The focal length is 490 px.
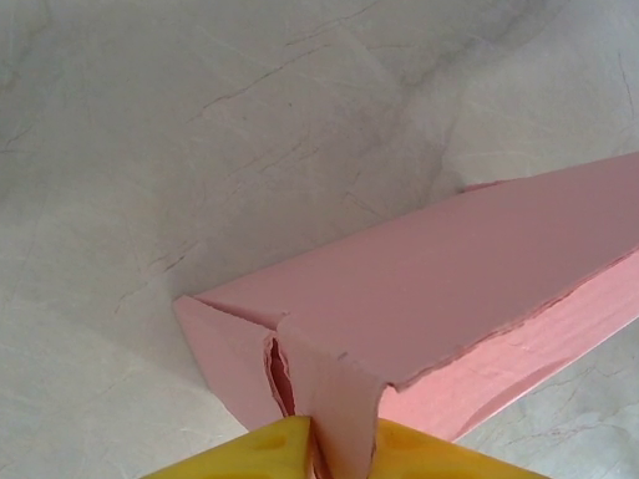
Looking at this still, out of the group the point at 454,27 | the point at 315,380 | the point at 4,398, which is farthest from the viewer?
the point at 454,27

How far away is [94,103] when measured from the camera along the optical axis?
6.91 inches

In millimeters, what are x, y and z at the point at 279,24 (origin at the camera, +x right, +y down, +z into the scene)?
(-16, -90, 207)

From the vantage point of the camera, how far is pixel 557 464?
0.28 m

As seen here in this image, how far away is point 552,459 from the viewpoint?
27.8 centimetres

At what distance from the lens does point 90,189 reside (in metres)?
0.17

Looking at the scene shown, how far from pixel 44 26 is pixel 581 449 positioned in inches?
13.59

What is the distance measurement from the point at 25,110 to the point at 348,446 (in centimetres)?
15.5

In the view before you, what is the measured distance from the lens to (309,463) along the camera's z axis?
0.08m

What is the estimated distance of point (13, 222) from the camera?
0.538ft

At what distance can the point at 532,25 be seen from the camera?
0.896ft

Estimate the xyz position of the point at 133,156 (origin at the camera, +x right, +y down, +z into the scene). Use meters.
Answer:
(-0.068, -0.030, 0.181)

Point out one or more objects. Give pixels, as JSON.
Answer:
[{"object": "paper box", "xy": [475, 271]}]

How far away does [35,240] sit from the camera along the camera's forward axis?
0.547 feet

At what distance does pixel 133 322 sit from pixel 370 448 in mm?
131

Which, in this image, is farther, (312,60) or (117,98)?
(312,60)

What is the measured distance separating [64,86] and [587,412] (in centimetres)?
32.3

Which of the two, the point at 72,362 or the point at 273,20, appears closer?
the point at 72,362
